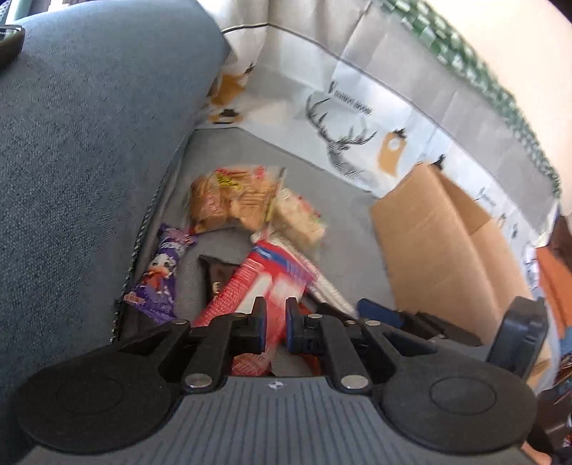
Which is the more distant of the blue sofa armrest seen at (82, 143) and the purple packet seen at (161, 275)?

purple packet

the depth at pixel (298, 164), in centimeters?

40.5

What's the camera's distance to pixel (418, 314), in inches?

9.3

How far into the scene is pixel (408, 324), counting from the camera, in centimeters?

22.5

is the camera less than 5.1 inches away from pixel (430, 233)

No.

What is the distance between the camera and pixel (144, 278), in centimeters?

16.3

